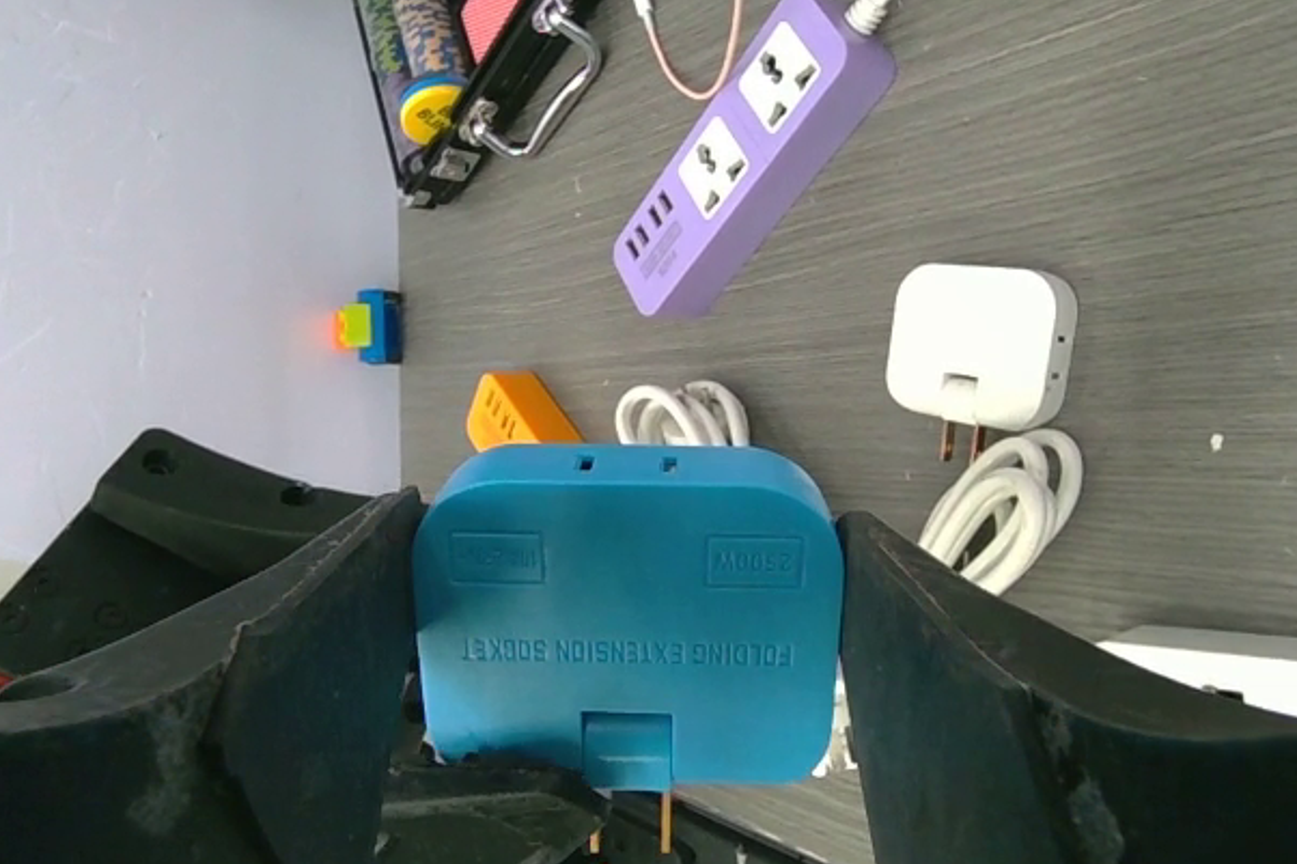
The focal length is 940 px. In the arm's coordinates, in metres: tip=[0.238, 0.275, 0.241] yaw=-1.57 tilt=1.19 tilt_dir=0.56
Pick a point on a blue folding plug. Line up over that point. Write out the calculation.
Blue folding plug: pixel (628, 617)
Spot straight below the gripper: (628, 530)
Gap right in the image: about 0.009 m
Gap up in the image: about -0.012 m
Image right, in the arm's axes = (cos(yaw), sin(yaw)) = (cos(-1.57), sin(-1.57)) = (0.001, -1.000)
Image up, in the arm's axes = (-sin(yaw), cos(yaw)) = (1.000, 0.001)
Move = gap right * image right + gap up * image up = 0.009 * (0.001, -1.000) + (-0.012) * (1.000, 0.001) = (-0.012, -0.009) m
New position = tip + move = (0.238, 0.275) + (-0.012, -0.009) = (0.226, 0.266) m
Distance to move = sqrt((-0.012)^2 + (-0.009)^2) = 0.015 m
Lined up to begin with (within 0.02 m)? 0.015 < 0.02, so yes
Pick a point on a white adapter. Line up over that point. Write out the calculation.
White adapter: pixel (983, 347)
Spot straight below the gripper: (628, 530)
Gap right in the image: about -0.070 m, ignoring height (the point only appears right of the landing spot because of the viewpoint)
Gap up in the image: about 0.048 m
Image right, in the arm's axes = (cos(yaw), sin(yaw)) = (cos(-1.57), sin(-1.57)) = (0.001, -1.000)
Image up, in the arm's axes = (-sin(yaw), cos(yaw)) = (1.000, 0.001)
Move = gap right * image right + gap up * image up = -0.070 * (0.001, -1.000) + 0.048 * (1.000, 0.001) = (0.048, 0.070) m
New position = tip + move = (0.238, 0.275) + (0.048, 0.070) = (0.286, 0.345) m
Distance to move = sqrt(0.048^2 + 0.070^2) = 0.085 m
Lined up to begin with (within 0.02 m)? 0.085 >= 0.02, so no
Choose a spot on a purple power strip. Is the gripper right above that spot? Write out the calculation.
Purple power strip: pixel (759, 143)
Spot straight below the gripper: (628, 530)
Gap right in the image: about -0.162 m, ignoring height (the point only appears right of the landing spot because of the viewpoint)
Gap up in the image: about 0.141 m
Image right, in the arm's axes = (cos(yaw), sin(yaw)) = (cos(-1.57), sin(-1.57)) = (0.001, -1.000)
Image up, in the arm's axes = (-sin(yaw), cos(yaw)) = (1.000, 0.001)
Move = gap right * image right + gap up * image up = -0.162 * (0.001, -1.000) + 0.141 * (1.000, 0.001) = (0.141, 0.162) m
New position = tip + move = (0.238, 0.275) + (0.141, 0.162) = (0.379, 0.437) m
Distance to move = sqrt(0.141^2 + 0.162^2) = 0.215 m
Lined up (within 0.02 m)? 0.215 >= 0.02, so no
